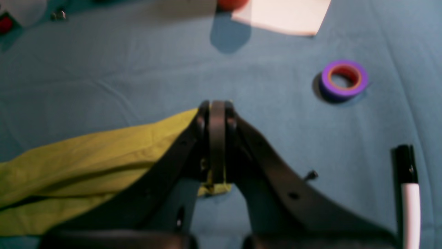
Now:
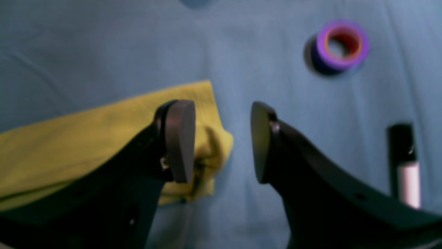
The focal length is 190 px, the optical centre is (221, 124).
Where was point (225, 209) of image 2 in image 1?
[241, 207]
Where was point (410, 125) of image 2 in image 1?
[412, 147]
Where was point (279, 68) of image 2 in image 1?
[291, 96]
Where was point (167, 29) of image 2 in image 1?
[206, 67]
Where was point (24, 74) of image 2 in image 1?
[106, 96]
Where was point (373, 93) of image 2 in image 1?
[376, 118]
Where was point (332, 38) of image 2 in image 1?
[335, 73]
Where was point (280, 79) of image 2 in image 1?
[292, 105]
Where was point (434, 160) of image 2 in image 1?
[441, 182]
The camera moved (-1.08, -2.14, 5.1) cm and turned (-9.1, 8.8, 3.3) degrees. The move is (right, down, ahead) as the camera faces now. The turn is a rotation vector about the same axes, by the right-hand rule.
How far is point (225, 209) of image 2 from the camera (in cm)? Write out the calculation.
In image 1: (241, 207)
Lens distortion: small
Without the rotation = (241, 207) rotated by (9.1, -8.8, -3.3) degrees = (215, 172)
Disparity in y = 172 - 209 = -37 px
Pixels from centre = 172 - 124 = 48 px
Depth = (focal length * move down - pixels from centre * move ahead) / disparity = (190 * (-2.14) - 48 * 5.1) / (-37) = (-406.6 - 244.8) / (-37) = -651.4 / (-37) = 17.6 cm
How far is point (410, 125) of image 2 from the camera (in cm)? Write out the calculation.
In image 1: (412, 147)
Lens distortion: small
Without the rotation = (412, 147) rotated by (9.1, -8.8, -3.3) degrees = (361, 107)
Disparity in x = 361 - 410 = -49 px
Pixels from centre = 361 - 221 = 140 px
Depth = (focal length * move right - pixels from centre * move ahead) / disparity = (190 * (-1.08) - 140 * 5.1) / (-49) = (-205.2 - 714) / (-49) = -919.2 / (-49) = 18.8 cm
